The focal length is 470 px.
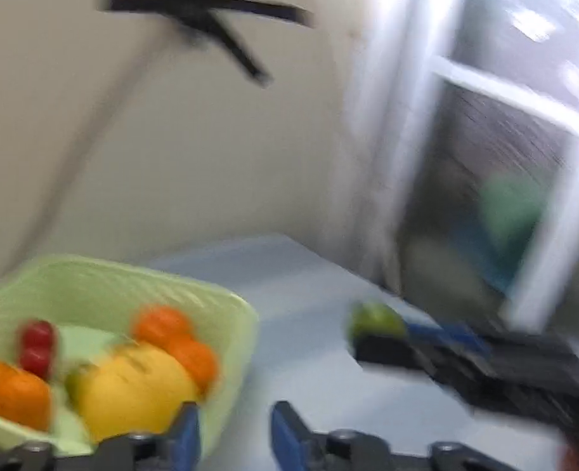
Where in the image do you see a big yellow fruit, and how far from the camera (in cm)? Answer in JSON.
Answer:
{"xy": [136, 390], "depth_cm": 20.7}

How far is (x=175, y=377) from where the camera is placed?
0.221m

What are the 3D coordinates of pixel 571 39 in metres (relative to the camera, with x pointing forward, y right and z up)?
(0.416, 0.307, 0.222)

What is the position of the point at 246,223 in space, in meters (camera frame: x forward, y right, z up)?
(0.552, -0.050, 0.014)

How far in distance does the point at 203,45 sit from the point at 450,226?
1.195 ft

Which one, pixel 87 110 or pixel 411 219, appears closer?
pixel 87 110

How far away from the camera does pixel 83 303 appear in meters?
0.338

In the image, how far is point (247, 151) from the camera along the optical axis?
1.665 feet

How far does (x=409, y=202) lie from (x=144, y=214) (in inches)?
13.48

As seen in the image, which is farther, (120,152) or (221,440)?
(120,152)

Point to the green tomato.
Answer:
(373, 319)

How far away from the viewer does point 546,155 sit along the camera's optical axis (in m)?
0.471

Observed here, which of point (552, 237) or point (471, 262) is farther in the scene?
point (471, 262)

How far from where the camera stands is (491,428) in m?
0.311

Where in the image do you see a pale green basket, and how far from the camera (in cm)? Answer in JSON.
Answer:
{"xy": [79, 273], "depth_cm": 33.5}

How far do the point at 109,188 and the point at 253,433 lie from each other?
0.851 ft

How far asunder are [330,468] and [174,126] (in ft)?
1.264

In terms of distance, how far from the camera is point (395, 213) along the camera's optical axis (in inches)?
24.34

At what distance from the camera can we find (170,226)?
47.6 centimetres

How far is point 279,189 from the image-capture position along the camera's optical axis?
0.569m
